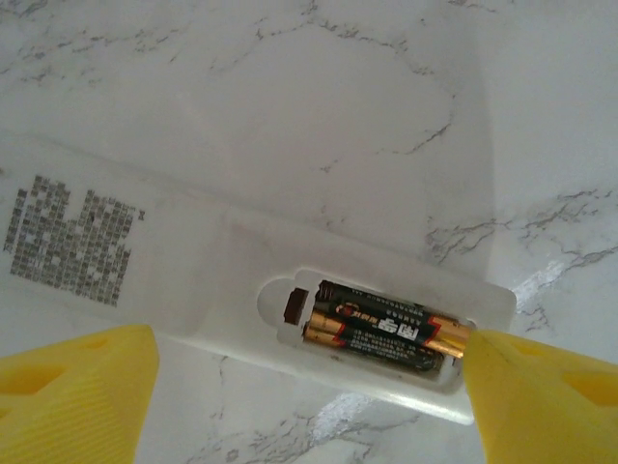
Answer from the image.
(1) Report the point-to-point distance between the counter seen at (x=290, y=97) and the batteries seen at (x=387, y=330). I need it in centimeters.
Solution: 8 centimeters
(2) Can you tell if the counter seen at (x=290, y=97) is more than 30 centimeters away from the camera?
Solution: nope
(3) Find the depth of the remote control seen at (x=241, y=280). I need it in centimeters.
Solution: 12 centimeters
